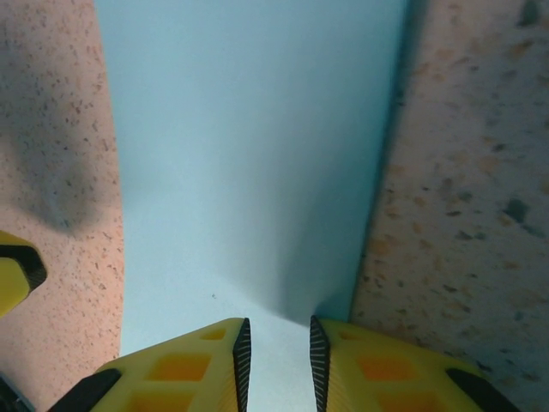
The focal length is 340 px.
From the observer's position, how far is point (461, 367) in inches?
2.52

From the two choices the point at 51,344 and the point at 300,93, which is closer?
the point at 300,93

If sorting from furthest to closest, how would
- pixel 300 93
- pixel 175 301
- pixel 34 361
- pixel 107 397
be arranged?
pixel 34 361 > pixel 175 301 > pixel 300 93 > pixel 107 397

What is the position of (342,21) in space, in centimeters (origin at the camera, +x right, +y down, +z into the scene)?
(1.3, -3.7, 6.6)

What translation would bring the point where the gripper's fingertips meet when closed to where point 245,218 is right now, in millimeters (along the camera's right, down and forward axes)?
(-10, -32, 3)

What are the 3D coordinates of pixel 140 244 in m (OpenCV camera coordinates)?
(-0.055, 0.014, 0.135)

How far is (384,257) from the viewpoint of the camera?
0.076 metres

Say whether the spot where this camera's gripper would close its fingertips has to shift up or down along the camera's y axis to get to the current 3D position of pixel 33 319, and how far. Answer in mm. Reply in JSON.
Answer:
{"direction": "down", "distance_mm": 55}

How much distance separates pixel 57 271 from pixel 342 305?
0.631 feet

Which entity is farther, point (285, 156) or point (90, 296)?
point (90, 296)

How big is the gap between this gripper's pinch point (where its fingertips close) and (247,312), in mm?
19

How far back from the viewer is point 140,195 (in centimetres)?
12.5

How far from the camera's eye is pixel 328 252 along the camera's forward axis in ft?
0.273

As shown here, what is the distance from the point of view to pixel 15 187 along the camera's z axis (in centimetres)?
20.3

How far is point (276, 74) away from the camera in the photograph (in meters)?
0.077

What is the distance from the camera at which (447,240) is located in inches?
2.63

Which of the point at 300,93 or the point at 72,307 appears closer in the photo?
the point at 300,93

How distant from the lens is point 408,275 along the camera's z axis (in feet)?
0.242

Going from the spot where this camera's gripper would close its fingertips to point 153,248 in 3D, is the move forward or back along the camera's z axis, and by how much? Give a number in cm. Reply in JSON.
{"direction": "forward", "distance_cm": 3.7}

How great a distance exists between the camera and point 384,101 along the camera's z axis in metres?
0.066

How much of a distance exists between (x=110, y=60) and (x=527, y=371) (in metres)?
0.141

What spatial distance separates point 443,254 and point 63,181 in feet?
0.549

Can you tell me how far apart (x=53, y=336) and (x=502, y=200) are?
0.295 metres

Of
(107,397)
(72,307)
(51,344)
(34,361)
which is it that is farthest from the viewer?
(34,361)

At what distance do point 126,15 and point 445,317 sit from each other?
0.392ft

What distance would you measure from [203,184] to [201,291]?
0.041m

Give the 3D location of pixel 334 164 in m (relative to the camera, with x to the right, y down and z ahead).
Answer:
(0.013, -0.010, 0.075)
